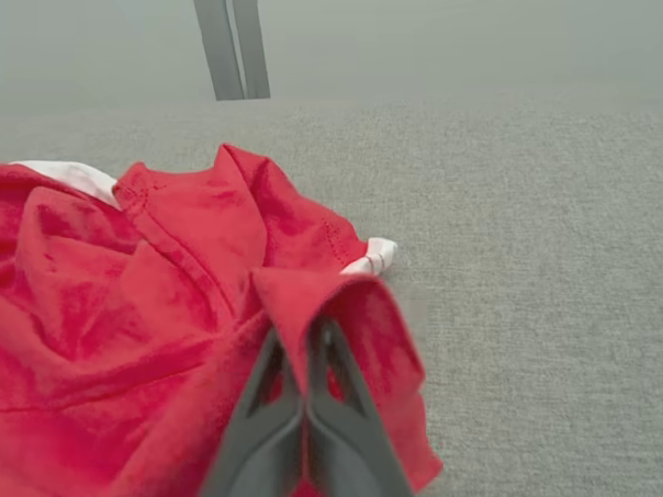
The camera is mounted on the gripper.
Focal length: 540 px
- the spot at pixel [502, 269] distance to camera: 24.2 cm
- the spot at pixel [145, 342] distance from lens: 17.6 cm
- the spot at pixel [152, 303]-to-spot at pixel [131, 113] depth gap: 23.3 cm
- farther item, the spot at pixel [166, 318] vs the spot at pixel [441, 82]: the spot at pixel [441, 82]
